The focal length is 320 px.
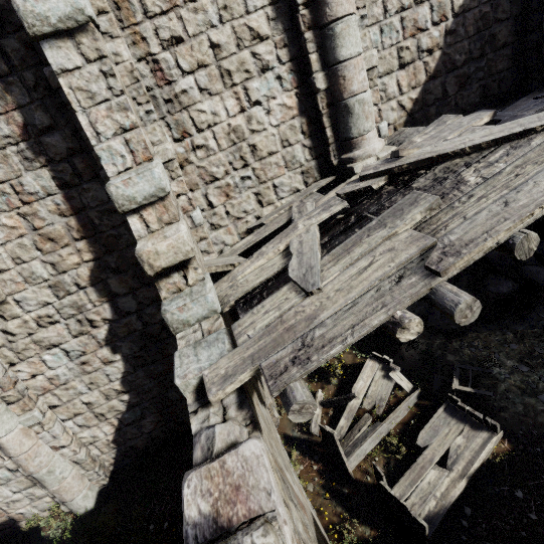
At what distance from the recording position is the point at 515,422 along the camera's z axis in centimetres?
615

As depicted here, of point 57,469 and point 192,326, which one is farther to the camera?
point 57,469

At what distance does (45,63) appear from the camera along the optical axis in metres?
4.73

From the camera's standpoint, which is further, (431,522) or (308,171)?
(308,171)

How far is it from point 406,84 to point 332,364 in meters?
6.72

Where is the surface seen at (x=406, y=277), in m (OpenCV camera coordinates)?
(1.47, 0.05, 3.59)

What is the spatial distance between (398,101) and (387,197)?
3.19 m

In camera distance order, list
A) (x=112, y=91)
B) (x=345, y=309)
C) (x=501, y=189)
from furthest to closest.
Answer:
(x=112, y=91) → (x=501, y=189) → (x=345, y=309)

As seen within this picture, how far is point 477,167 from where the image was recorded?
4.52 metres

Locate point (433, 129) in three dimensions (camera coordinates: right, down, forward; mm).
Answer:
(3073, -2734, 6167)

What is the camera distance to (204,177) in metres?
6.35

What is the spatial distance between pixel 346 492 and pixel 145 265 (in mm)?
5563

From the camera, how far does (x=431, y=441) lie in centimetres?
615

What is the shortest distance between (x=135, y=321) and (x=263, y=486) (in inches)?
211

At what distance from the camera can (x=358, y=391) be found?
735 centimetres

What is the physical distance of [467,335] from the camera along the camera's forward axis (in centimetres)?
772

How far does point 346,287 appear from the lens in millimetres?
3897

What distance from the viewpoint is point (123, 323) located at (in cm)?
705

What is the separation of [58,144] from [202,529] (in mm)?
6037

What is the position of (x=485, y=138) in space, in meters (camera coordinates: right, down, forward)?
(3.10, -1.96, 4.76)

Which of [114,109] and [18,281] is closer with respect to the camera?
[114,109]

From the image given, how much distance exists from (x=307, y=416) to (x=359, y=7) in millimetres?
6791

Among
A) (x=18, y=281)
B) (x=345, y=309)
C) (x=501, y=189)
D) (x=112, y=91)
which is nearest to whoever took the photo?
(x=345, y=309)
